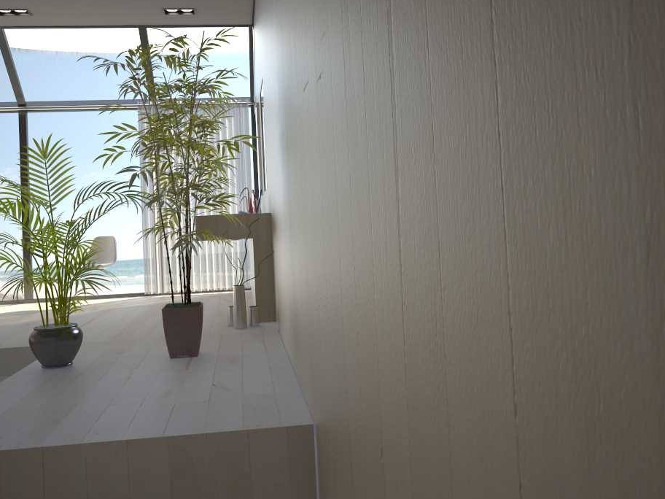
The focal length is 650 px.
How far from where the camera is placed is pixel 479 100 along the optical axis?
1.89ft

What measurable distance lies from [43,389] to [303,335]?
1248 millimetres

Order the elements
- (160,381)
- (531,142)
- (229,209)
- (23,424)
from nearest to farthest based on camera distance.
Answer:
1. (531,142)
2. (23,424)
3. (160,381)
4. (229,209)

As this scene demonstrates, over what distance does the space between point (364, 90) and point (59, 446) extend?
162cm

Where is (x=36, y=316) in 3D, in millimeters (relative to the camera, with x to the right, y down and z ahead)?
(-2572, 579, 5615)

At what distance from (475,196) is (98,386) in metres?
2.62

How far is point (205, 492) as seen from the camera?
213cm

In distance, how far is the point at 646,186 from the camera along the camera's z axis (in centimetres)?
35

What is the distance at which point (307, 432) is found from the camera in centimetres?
218

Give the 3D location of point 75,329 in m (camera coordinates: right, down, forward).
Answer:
(-1.31, 0.41, 3.31)

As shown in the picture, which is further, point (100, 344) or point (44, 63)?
point (44, 63)

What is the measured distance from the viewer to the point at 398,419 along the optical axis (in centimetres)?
97

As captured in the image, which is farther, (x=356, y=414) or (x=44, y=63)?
(x=44, y=63)

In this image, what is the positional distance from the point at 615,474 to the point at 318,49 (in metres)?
1.41

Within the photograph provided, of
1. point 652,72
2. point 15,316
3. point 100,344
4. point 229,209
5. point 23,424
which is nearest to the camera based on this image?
point 652,72

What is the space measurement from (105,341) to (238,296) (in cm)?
88

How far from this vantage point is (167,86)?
3.14 m

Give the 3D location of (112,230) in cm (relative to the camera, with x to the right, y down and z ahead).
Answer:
(-574, -49, 1676)

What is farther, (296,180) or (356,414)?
(296,180)

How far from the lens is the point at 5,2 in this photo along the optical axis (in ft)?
18.0

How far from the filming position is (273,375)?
2923 millimetres

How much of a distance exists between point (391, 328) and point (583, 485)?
0.54 metres

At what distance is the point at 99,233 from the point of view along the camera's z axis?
16.7 meters
